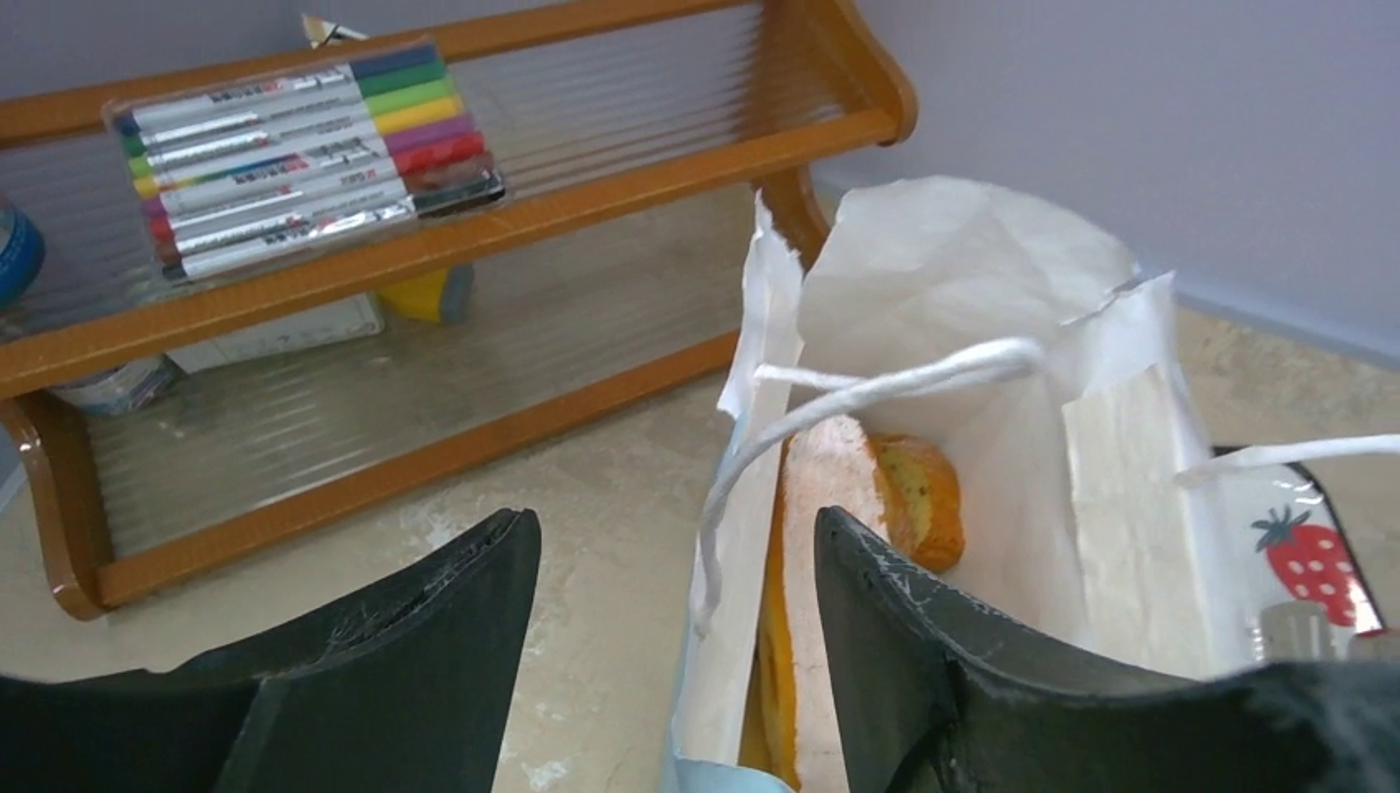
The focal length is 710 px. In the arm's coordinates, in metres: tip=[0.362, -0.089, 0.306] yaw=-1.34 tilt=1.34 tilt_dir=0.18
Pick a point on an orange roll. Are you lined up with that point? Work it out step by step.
Orange roll: pixel (925, 496)
Where the gripper would land if lowered vertically: (601, 686)
Gap right in the image ≈ 0.141 m
Gap up in the image ≈ 0.073 m
Image right, in the arm's axes = (cos(yaw), sin(yaw)) = (cos(-1.34), sin(-1.34)) = (0.229, -0.973)
Image up, in the arm's axes = (-sin(yaw), cos(yaw)) = (0.973, 0.229)
Move = gap right × image right + gap up × image up = 0.141 × (0.229, -0.973) + 0.073 × (0.973, 0.229) = (0.103, -0.120) m
Target = tip + move = (0.362, -0.089) + (0.103, -0.120) = (0.465, -0.209) m
Length of the move = √(0.103² + (-0.120)²) = 0.158 m
Lined up (within 0.02 m)? 0.158 ≥ 0.02, so no
